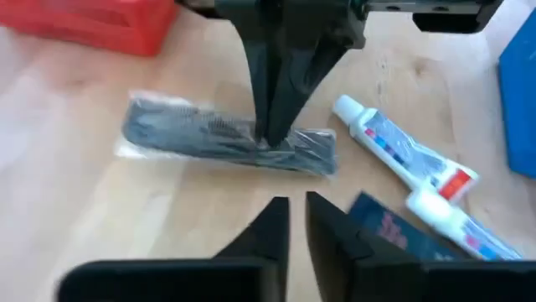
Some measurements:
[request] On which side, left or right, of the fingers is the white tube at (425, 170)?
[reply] Right.
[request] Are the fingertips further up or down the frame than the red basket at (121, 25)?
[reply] Down.
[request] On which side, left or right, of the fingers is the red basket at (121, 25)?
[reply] Left.
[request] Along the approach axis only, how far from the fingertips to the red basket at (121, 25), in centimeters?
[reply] Approx. 11 centimeters.
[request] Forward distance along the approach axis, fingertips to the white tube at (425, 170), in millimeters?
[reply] Approx. 61 millimeters.
